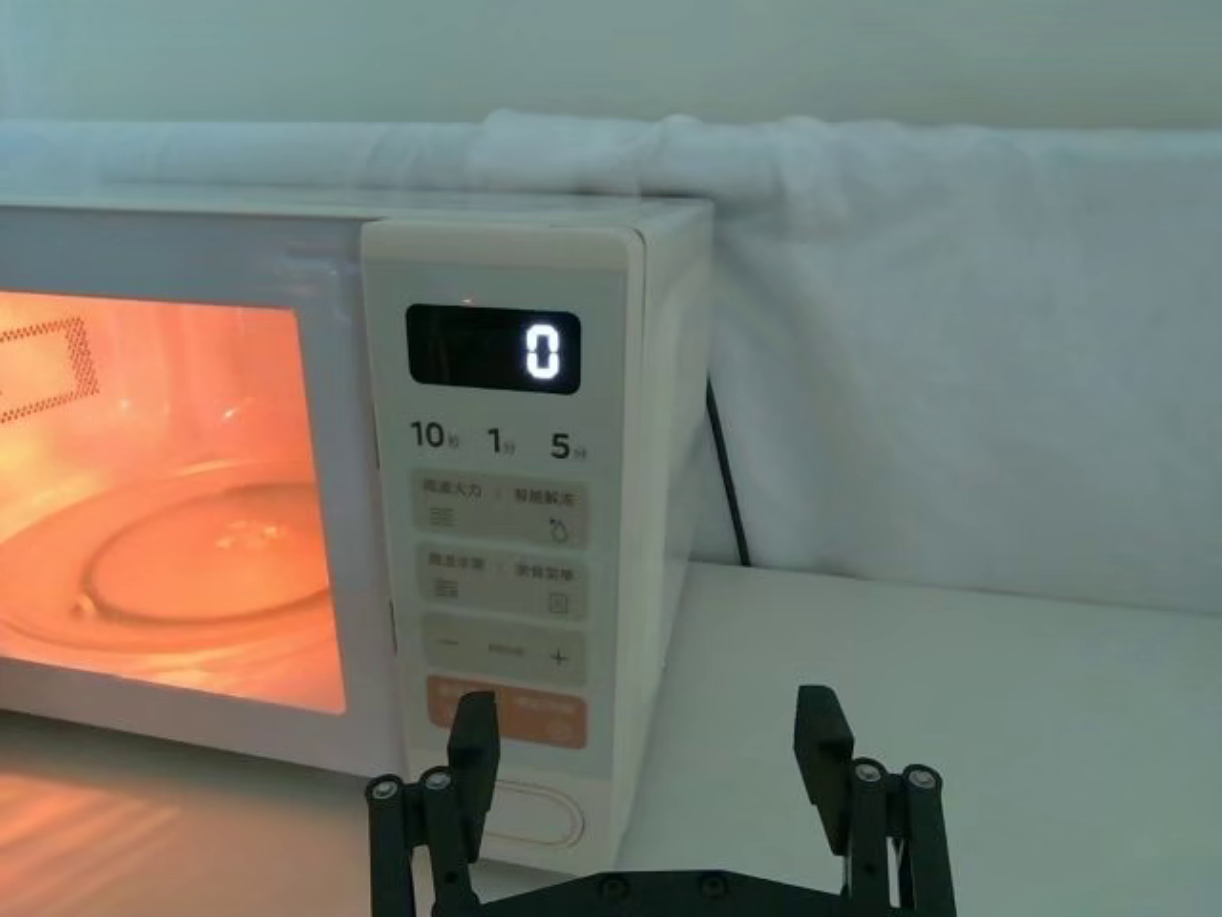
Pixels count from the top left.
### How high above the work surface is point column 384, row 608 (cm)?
around 12.5 cm

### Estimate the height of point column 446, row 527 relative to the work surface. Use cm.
around 16.0 cm

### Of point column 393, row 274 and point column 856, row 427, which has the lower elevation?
point column 856, row 427

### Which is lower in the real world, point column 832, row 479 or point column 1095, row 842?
point column 1095, row 842

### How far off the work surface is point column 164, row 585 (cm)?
around 5.2 cm

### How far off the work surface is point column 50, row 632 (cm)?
around 5.1 cm

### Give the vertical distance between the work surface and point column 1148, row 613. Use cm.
around 0.0 cm

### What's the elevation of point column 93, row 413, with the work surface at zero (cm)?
around 9.8 cm

